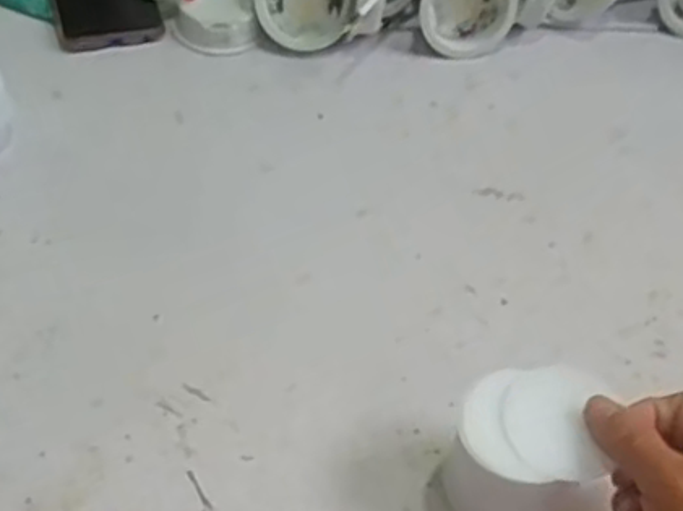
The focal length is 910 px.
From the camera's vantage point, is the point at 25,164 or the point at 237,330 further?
the point at 25,164

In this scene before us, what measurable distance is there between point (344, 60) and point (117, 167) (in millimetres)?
194

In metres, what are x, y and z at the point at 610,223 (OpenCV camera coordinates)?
(0.176, -0.021, 0.602)

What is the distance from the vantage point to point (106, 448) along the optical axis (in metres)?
0.471

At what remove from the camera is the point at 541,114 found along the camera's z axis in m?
0.670

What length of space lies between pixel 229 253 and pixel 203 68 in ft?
0.581

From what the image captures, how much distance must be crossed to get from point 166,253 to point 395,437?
0.183 m

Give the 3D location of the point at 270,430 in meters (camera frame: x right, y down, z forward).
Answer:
(-0.039, 0.095, 0.484)

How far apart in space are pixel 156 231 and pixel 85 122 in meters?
0.114

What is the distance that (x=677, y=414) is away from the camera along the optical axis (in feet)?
1.366

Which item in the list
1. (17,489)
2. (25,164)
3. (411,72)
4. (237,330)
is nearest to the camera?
(17,489)

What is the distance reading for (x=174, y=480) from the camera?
1.515 feet

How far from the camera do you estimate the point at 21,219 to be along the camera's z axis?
0.570 meters

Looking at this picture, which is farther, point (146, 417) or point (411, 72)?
point (411, 72)

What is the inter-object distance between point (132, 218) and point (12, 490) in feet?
0.629

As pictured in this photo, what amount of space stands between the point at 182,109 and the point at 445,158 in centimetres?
18.6

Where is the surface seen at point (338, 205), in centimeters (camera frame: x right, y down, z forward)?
(-0.2, -3.2, 59.2)

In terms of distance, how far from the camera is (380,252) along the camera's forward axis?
56.9 centimetres

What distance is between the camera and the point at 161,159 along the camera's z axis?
611 mm

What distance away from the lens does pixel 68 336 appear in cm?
51.6

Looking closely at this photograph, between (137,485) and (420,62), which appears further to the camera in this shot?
(420,62)

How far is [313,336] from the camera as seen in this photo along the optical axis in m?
0.527

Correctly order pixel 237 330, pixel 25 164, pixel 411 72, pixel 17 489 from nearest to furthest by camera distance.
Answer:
1. pixel 17 489
2. pixel 237 330
3. pixel 25 164
4. pixel 411 72
